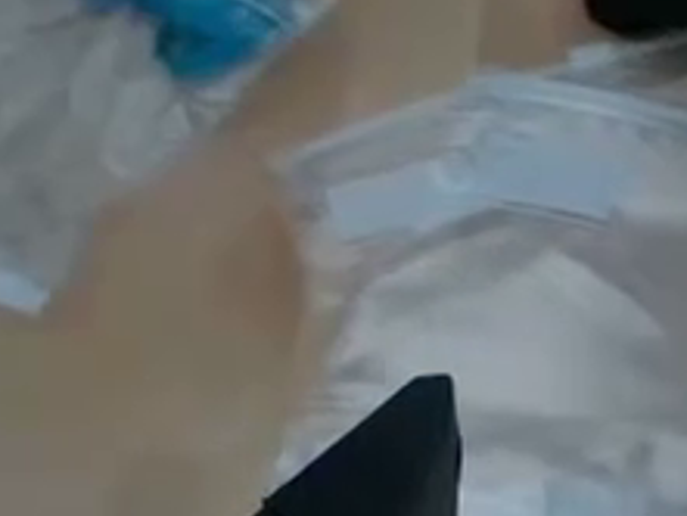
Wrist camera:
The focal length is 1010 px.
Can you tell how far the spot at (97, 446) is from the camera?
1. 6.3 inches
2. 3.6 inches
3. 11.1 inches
3.

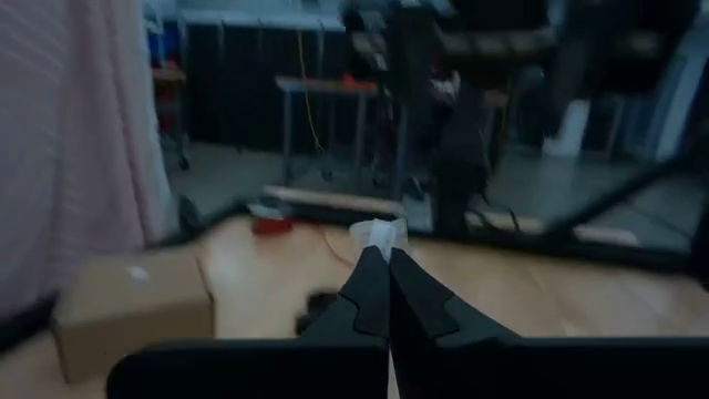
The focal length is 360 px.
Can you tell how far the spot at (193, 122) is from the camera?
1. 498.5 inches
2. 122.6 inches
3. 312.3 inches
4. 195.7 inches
4.

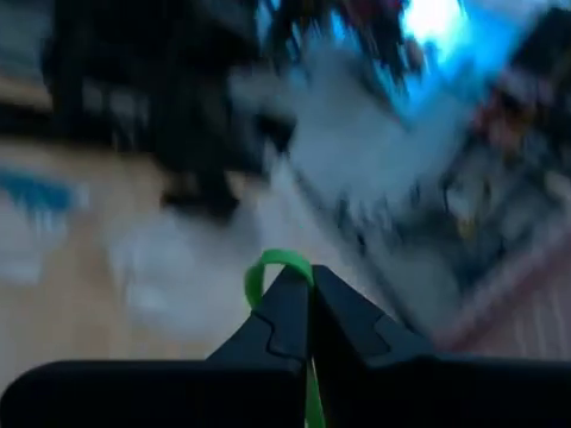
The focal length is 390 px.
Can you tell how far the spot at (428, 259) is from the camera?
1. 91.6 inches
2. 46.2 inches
1.

